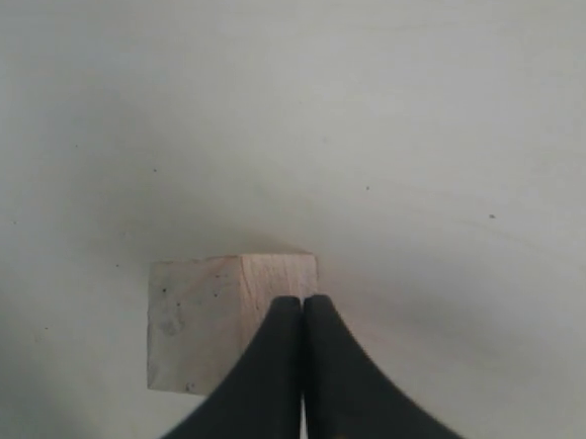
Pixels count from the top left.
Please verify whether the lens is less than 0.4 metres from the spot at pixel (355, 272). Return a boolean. True
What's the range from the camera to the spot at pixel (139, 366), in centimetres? 22.3
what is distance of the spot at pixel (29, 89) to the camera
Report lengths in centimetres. 31.6
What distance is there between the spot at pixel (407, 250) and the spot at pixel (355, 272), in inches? 0.8
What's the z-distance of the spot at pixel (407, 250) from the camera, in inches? 6.1
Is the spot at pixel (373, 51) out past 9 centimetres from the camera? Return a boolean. True
